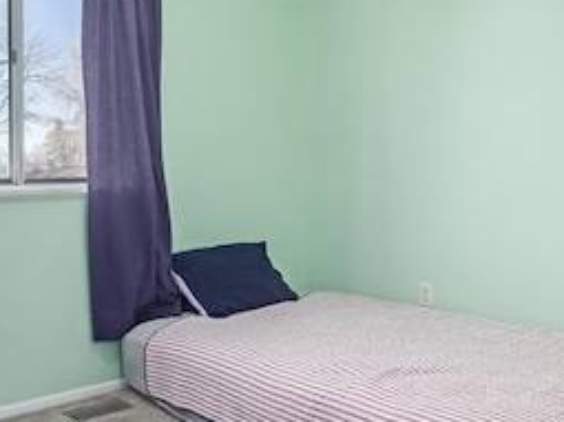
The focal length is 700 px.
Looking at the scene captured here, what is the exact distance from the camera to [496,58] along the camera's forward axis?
336cm

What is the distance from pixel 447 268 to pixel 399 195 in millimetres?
446

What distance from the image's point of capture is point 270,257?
13.4ft

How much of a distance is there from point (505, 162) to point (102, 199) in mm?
1849

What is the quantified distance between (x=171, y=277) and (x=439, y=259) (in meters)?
1.33

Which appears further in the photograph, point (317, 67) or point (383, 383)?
point (317, 67)

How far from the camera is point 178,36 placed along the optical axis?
3.51 meters

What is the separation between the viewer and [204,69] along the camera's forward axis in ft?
12.0

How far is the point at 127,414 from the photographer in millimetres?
2979

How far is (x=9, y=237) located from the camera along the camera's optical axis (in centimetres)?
289

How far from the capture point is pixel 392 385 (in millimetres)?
2429

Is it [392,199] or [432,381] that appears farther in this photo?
[392,199]

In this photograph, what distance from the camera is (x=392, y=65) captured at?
3.77 m

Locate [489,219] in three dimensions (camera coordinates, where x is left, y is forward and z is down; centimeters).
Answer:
(-95, 345, 3)

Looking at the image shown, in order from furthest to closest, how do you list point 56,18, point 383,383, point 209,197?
point 209,197 → point 56,18 → point 383,383

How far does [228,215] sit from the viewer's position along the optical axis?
12.6ft

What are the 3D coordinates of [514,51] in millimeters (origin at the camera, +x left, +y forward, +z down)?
(-1032, 3301, -730)

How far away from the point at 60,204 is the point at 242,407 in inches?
47.2

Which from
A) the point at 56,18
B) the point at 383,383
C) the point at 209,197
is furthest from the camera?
the point at 209,197

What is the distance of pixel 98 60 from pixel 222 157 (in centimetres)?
94

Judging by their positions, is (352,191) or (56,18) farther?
(352,191)

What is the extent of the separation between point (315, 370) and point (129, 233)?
1.15 metres

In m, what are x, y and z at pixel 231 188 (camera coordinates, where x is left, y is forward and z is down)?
(0.29, 3.84, -0.13)
